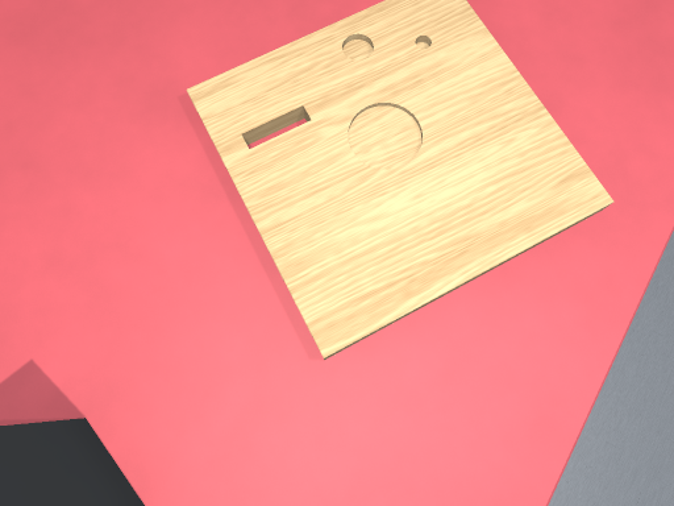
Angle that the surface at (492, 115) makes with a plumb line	90°
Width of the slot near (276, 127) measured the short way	1.3 cm
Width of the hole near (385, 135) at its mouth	5.1 cm
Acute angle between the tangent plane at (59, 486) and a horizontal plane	90°
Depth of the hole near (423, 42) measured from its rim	0.7 cm
